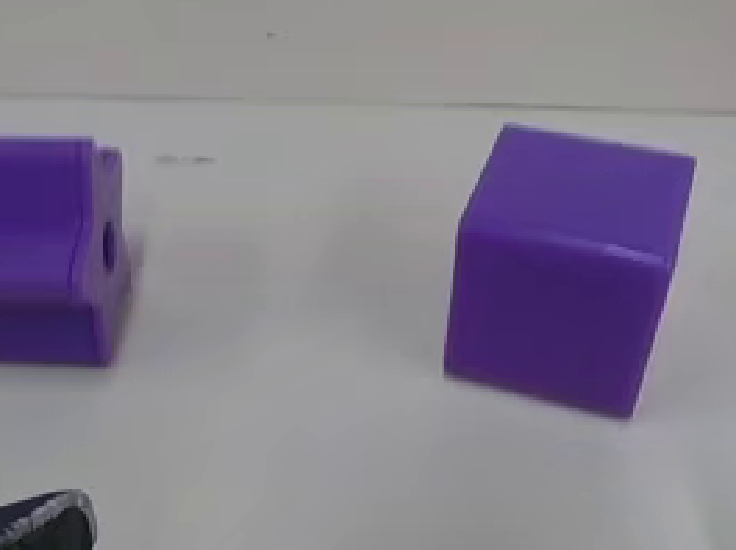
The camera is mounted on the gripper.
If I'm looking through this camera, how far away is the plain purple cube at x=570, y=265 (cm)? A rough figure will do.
Maybe 16 centimeters.
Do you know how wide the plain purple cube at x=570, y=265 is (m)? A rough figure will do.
Looks like 0.03 meters.
